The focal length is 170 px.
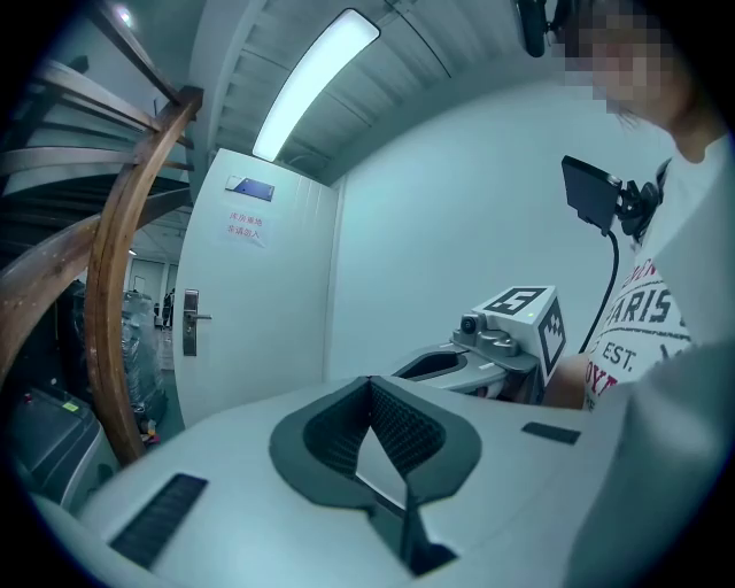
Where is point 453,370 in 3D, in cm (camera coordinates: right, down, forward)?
(7.1, 6.5, 13.1)

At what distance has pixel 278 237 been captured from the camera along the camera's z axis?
3.162 feet

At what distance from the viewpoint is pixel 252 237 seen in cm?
86.4

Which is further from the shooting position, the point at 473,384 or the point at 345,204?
the point at 345,204

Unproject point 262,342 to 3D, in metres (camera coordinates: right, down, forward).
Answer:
(-0.606, 0.281, 0.886)

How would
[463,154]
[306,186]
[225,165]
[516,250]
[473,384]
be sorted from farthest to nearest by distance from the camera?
[306,186] > [225,165] > [463,154] > [516,250] > [473,384]

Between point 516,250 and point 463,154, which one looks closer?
point 516,250

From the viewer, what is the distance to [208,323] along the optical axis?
2.322 feet

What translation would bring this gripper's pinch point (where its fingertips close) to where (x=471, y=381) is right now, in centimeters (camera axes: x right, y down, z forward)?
(6.9, 1.3, 0.1)

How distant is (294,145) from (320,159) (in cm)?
29.1

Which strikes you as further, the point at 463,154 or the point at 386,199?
the point at 386,199

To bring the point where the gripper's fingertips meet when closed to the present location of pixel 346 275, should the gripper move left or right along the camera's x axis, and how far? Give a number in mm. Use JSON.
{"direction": "left", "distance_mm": 145}

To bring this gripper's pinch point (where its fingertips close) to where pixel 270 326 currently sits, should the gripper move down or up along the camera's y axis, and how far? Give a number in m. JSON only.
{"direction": "down", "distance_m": 0.138}

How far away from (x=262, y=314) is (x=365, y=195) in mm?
958

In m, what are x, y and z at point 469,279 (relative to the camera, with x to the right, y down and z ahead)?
(0.374, -0.053, 0.590)

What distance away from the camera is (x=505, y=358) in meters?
0.12

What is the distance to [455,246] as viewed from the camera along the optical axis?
0.63 meters

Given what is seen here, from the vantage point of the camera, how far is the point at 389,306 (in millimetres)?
824

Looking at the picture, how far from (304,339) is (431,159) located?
1.26 meters

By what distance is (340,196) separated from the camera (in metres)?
1.21

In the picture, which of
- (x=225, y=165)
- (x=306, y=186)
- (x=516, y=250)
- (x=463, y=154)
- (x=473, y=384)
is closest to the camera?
(x=473, y=384)

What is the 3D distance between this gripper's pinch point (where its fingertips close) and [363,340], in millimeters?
829

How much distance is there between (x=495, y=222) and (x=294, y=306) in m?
1.10

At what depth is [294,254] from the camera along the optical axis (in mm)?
1029

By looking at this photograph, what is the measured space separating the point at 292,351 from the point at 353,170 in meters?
1.36

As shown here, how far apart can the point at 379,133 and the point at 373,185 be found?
1.664 feet

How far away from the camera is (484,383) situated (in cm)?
11.0
